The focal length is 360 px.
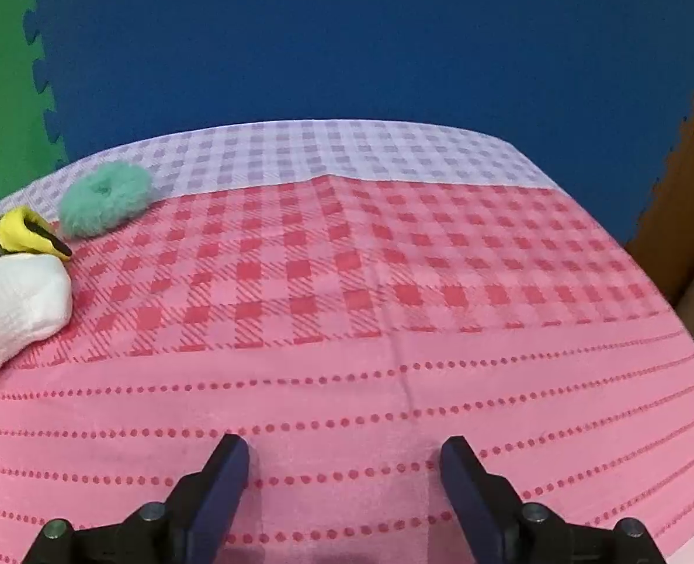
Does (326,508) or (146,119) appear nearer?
(326,508)

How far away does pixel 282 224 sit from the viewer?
8.72 inches

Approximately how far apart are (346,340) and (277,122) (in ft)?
1.000

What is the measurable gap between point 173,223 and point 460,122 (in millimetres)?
352

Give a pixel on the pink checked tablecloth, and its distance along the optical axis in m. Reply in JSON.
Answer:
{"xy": [350, 291], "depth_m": 0.175}

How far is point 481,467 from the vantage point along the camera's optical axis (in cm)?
8.6

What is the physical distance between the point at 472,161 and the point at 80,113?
44.8 centimetres

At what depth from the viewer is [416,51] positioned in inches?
13.45

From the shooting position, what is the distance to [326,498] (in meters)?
0.101

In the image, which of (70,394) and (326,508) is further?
(70,394)

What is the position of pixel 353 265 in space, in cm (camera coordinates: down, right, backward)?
(-0.8, 0.3, -18.7)

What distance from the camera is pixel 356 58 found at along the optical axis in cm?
34.2

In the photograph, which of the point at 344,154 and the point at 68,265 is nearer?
the point at 68,265

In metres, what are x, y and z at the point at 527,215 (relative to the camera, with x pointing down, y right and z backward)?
(-0.058, 0.145, -0.262)

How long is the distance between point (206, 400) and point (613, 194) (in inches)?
26.14

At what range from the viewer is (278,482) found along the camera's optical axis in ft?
0.342

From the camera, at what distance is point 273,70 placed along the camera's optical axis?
339 millimetres

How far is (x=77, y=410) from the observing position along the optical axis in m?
0.116

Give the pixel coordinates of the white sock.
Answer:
(17,302)
